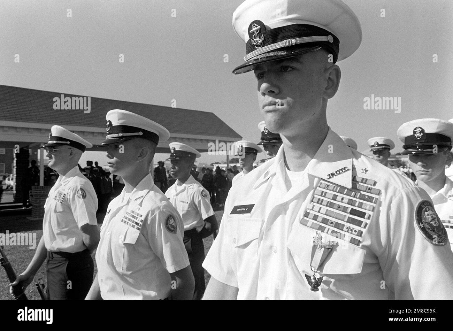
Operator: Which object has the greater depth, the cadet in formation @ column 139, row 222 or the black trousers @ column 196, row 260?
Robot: The black trousers.
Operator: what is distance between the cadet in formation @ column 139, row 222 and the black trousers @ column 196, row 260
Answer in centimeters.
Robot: 165.0 cm.
